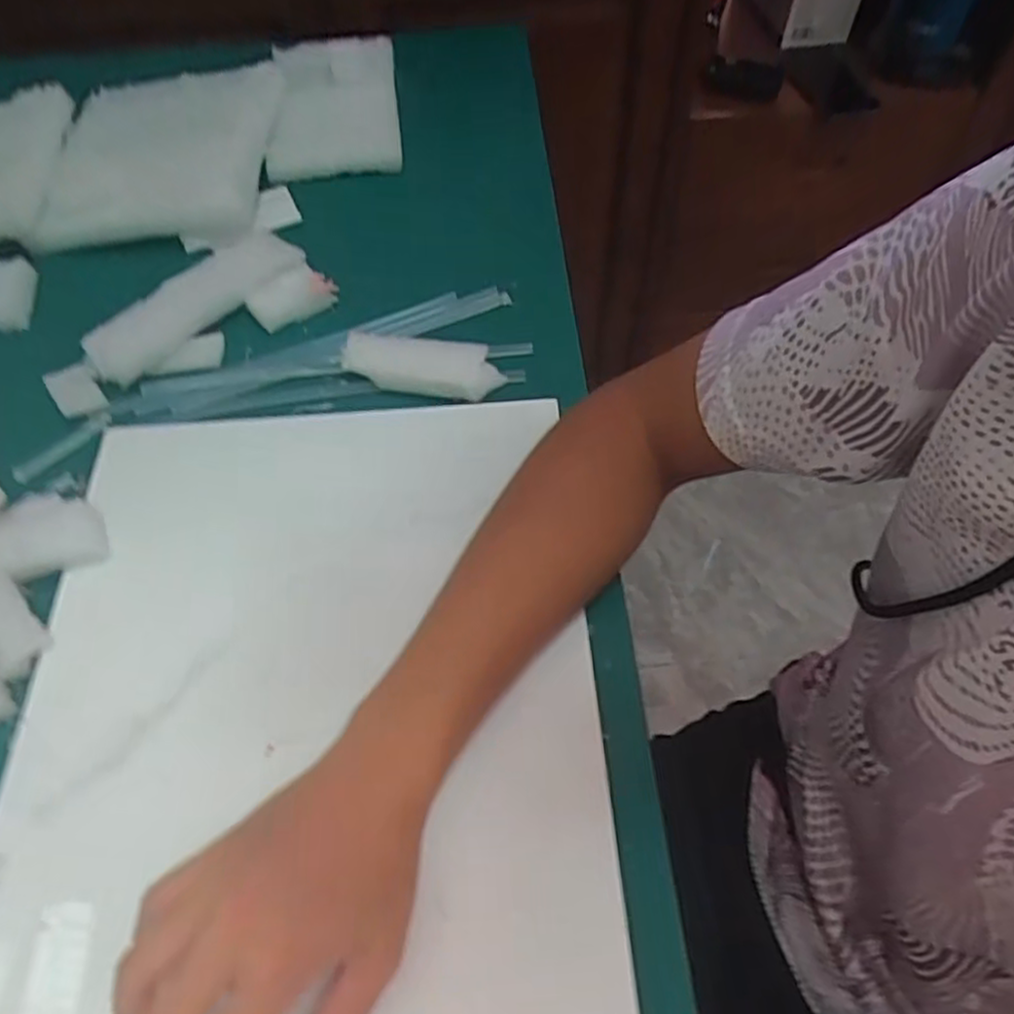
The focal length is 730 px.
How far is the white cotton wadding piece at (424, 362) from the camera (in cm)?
50.1
